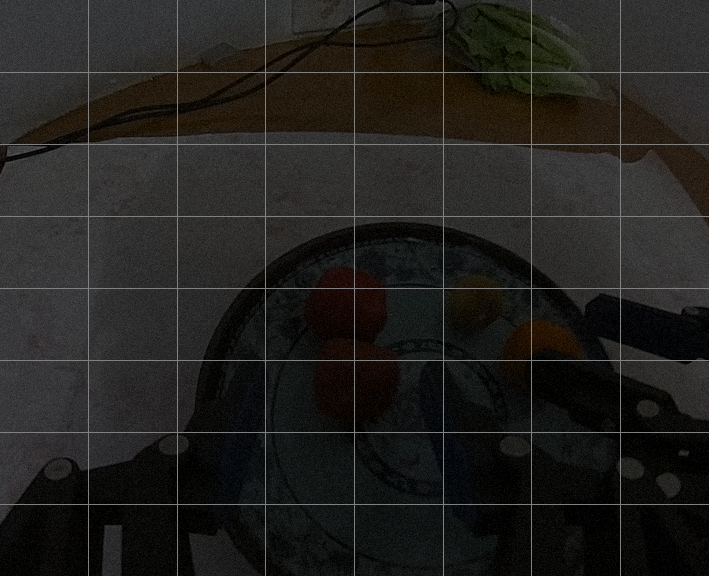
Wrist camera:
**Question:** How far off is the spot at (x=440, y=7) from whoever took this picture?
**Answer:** The spot at (x=440, y=7) sits about 457 mm away.

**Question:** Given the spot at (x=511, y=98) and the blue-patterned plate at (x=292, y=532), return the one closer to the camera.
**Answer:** the blue-patterned plate at (x=292, y=532)

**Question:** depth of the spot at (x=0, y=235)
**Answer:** It's about 178 mm away.

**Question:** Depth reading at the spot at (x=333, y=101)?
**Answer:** Looks like 308 mm.

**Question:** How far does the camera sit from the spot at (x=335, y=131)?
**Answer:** It's roughly 280 mm from the lens.

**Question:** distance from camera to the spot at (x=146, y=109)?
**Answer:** Roughly 273 mm from the viewpoint.

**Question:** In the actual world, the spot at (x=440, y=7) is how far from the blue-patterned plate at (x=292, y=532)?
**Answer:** 600 mm or so.

